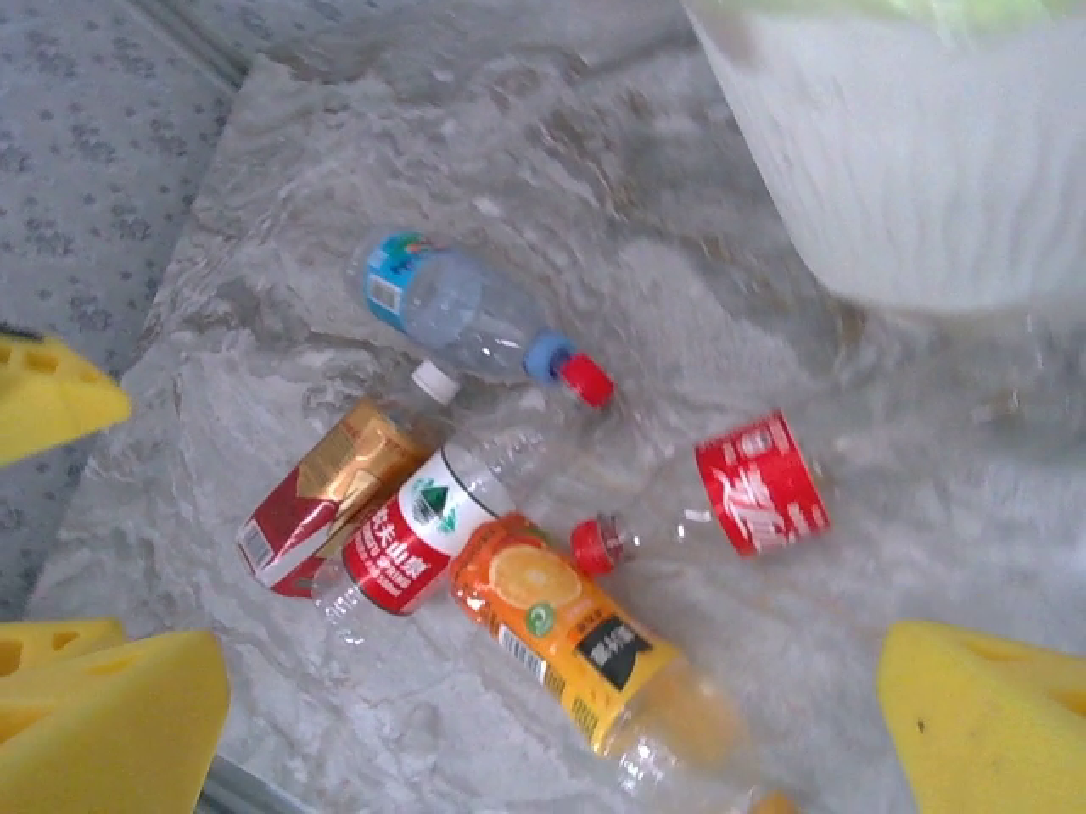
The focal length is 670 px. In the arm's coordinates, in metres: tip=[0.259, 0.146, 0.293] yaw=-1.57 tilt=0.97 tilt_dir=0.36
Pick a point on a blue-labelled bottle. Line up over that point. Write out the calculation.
Blue-labelled bottle: at (481, 323)
Spot straight below the gripper: (817, 693)
Offset right in the image ≈ -0.157 m
Offset up in the image ≈ 0.224 m
Image right, in the arm's axes = (cos(yaw), sin(yaw)) = (cos(-1.57), sin(-1.57)) = (0.001, -1.000)
Image up, in the arm's axes = (-sin(yaw), cos(yaw)) = (1.000, 0.001)
Move = offset right × image right + offset up × image up = -0.157 × (0.001, -1.000) + 0.224 × (1.000, 0.001) = (0.224, 0.157) m
Target = tip + move = (0.259, 0.146) + (0.224, 0.157) = (0.483, 0.303) m
Distance to move = √(0.224² + 0.157²) = 0.274 m
Lined up already (within 0.02 m)? 0.274 ≥ 0.02, so no
